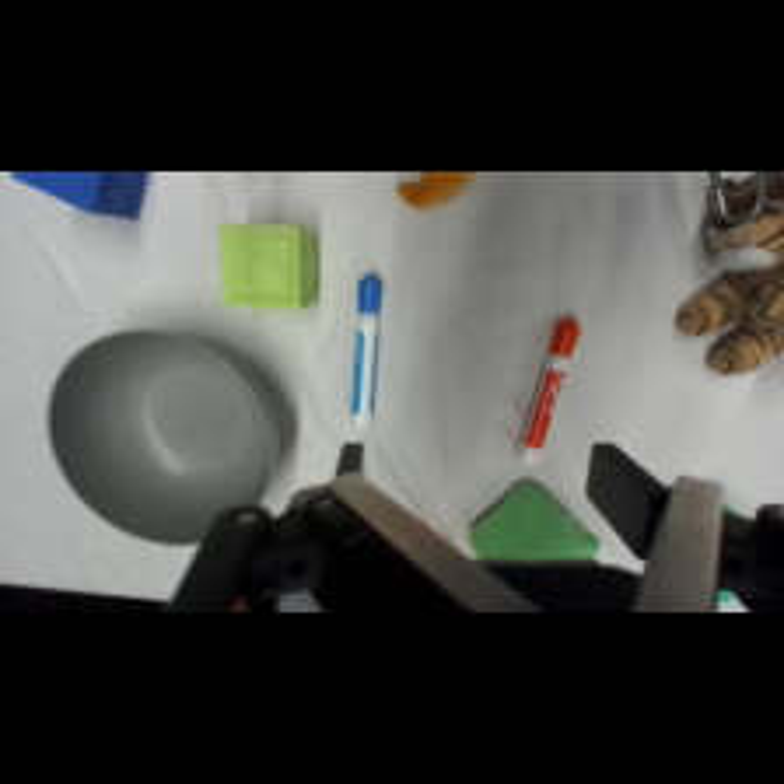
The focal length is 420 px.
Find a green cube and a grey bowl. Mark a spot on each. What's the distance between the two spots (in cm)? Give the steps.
Green cube: at (271, 267), depth ≈ 28.7 cm
Grey bowl: at (162, 432), depth ≈ 37.6 cm
Offset in the image plane ≈ 17.1 cm
Depth offset = 37.6 − 28.7 = 8.9 cm
Straight-line distance = √(offset in the image plane² + depth offset²) = √(17.1² + 8.9²) = 19.3 cm
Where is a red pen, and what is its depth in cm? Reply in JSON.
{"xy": [551, 383], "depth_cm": 32.6}
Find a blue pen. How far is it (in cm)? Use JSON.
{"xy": [365, 348], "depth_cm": 33.3}
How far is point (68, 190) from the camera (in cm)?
28.3
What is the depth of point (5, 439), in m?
0.393
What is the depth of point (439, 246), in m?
0.322
